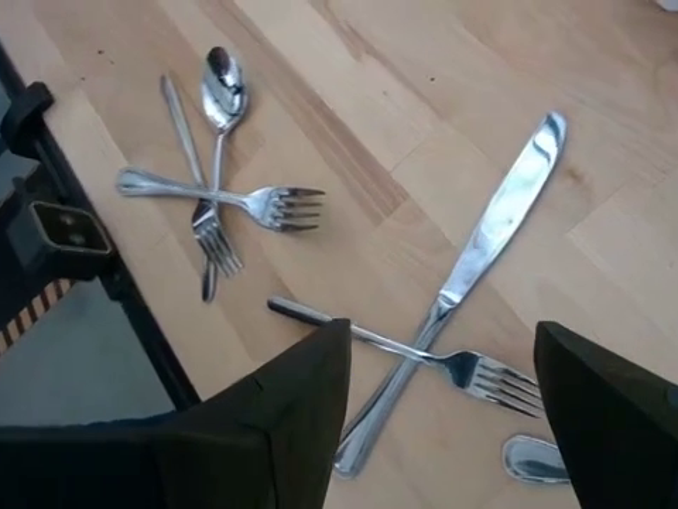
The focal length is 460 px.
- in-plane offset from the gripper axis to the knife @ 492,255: 37 millimeters to the right, 30 millimeters down
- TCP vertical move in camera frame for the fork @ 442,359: Down
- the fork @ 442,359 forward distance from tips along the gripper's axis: 115 millimeters
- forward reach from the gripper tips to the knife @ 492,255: 136 millimeters
